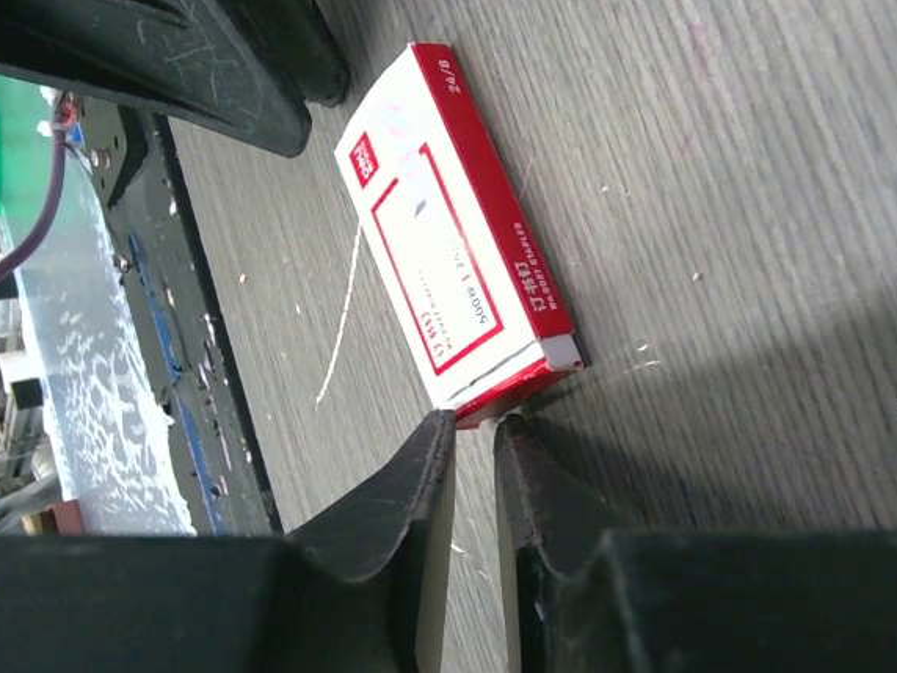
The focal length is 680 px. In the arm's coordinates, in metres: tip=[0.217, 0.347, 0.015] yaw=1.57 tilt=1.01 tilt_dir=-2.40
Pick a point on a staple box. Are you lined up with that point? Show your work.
Staple box: pixel (472, 292)
Where the gripper would land if it went straight down: (472, 426)
Gap right in the image: about 0.006 m
Gap up in the image: about 0.030 m
Image right, in the arm's axes = (cos(yaw), sin(yaw)) = (cos(1.57), sin(1.57)) = (0.001, 1.000)
Image up, in the arm's axes = (-sin(yaw), cos(yaw)) = (-1.000, 0.001)
Move = gap right * image right + gap up * image up = 0.006 * (0.001, 1.000) + 0.030 * (-1.000, 0.001) = (-0.030, 0.006) m
Target = tip + move = (0.217, 0.347) + (-0.030, 0.006) = (0.187, 0.353) m
Length of the move = sqrt((-0.030)^2 + 0.006^2) = 0.031 m
Lined up (within 0.02 m)? 0.031 >= 0.02, so no
